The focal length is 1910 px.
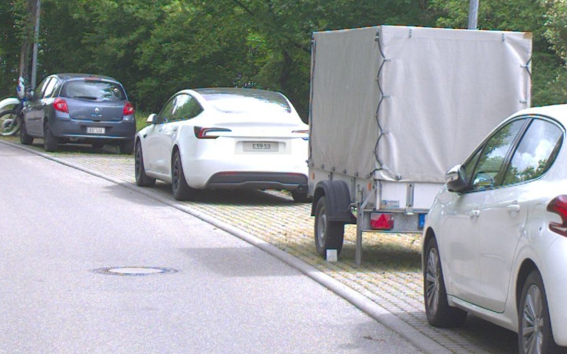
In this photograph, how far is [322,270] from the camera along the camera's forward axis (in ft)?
52.7

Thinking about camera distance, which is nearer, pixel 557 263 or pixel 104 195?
pixel 557 263

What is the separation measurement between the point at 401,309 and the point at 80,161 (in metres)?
20.1

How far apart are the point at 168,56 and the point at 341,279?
35.2 m

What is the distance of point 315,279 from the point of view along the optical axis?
15623mm

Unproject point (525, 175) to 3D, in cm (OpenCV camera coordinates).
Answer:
(121, -1, 956)

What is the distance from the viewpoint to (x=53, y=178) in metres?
29.2

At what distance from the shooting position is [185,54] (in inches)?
1962

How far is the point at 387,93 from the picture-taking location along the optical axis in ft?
52.5

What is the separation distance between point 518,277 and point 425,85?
217 inches

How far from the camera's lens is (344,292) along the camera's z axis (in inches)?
580

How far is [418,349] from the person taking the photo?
11600mm

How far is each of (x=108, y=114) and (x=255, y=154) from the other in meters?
12.3

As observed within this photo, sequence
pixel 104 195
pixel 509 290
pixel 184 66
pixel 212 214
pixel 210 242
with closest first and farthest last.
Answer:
pixel 509 290
pixel 210 242
pixel 212 214
pixel 104 195
pixel 184 66

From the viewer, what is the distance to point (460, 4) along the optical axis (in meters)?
28.3

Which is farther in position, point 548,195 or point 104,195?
point 104,195

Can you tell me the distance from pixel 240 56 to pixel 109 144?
1283cm

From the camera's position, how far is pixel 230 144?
78.0 feet

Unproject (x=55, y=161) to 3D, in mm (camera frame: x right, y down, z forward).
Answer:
(-3991, -260, 33443)

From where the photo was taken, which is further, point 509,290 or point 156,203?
point 156,203

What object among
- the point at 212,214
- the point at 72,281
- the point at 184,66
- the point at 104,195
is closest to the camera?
the point at 72,281

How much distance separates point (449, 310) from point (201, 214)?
10.4 m

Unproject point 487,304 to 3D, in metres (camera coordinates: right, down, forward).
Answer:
(1.20, 0.75, 11.30)
